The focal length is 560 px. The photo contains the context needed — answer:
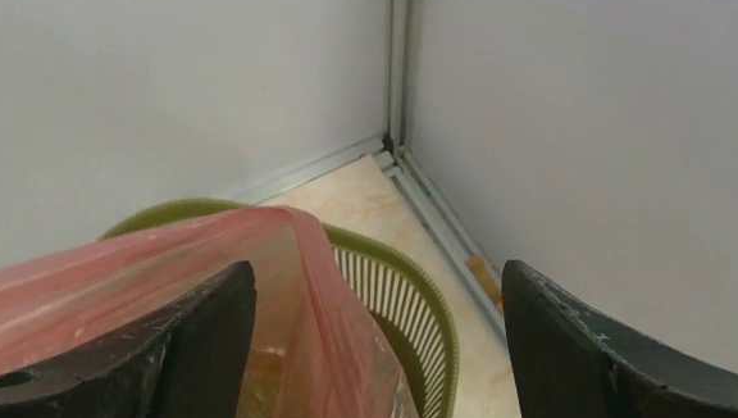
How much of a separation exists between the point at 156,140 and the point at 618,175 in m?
0.464

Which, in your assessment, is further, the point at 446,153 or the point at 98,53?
the point at 446,153

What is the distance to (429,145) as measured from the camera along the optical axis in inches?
28.89

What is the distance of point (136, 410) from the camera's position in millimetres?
80

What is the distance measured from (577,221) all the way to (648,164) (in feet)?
0.396

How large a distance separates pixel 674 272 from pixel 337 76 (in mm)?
424

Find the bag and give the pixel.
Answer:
(42, 291)

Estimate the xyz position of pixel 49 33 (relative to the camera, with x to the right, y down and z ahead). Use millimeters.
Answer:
(-265, -145, 462)

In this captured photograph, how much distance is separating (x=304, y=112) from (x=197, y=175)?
0.491 feet

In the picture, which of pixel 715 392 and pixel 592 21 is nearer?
pixel 715 392

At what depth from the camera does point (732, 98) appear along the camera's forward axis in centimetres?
30.6

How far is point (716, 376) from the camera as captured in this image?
0.245 ft

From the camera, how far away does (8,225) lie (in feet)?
1.962

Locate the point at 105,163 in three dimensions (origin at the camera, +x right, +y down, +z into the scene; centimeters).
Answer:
(-27.9, -4.9, 59.7)

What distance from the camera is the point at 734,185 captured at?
33.1 centimetres

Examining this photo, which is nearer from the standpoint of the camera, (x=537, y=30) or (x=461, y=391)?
(x=537, y=30)

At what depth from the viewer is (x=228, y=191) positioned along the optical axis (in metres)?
0.730

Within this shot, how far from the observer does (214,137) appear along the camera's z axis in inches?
25.44
